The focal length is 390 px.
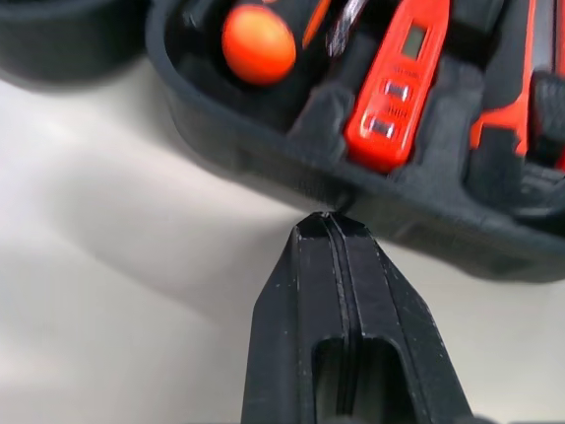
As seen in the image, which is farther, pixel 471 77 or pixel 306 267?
pixel 471 77

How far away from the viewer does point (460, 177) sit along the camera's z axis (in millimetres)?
96

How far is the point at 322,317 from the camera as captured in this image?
0.060 meters

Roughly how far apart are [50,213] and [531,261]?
11.9 centimetres

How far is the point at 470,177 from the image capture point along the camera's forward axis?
0.323 feet

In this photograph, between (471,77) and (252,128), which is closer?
(252,128)

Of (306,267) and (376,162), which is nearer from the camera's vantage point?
(306,267)

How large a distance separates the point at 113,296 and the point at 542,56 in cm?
13.3

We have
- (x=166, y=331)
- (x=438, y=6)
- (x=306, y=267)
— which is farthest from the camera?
(x=438, y=6)

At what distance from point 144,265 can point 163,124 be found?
3.9 cm

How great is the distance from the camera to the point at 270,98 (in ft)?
0.358

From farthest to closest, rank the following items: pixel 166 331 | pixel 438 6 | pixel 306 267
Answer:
1. pixel 438 6
2. pixel 166 331
3. pixel 306 267

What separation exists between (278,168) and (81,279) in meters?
0.054

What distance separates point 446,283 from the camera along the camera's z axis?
0.107 meters

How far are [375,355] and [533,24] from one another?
111mm

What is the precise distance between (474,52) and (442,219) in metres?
0.062

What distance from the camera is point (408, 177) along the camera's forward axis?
9.4cm

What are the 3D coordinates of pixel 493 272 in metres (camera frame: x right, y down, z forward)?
(0.058, 0.016, 0.105)

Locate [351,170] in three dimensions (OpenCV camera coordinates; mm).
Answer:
(16, -10, 90)

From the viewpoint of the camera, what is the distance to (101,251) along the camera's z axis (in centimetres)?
9.6

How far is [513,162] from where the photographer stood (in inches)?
3.83

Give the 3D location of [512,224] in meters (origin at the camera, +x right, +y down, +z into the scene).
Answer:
(0.054, 0.003, 0.089)

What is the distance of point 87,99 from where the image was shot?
0.108 meters
